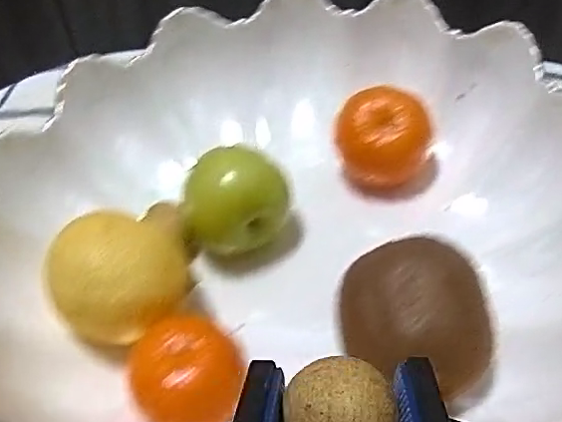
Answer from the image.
Query: For a viewer looking at a mirror reflection of this photo, which item sits on the right-hand side, the green apple or the lemon?
A) the green apple B) the lemon
Result: B) the lemon
Query: Stitching this image onto the right end of a panorama, would the kiwi sit nearer the stitch line than the far edge?
A) no B) yes
Result: A) no
Query: Turn the picture a full 360 degrees. Is the kiwi now to the right or left of the lemon?
A) right B) left
Result: A) right
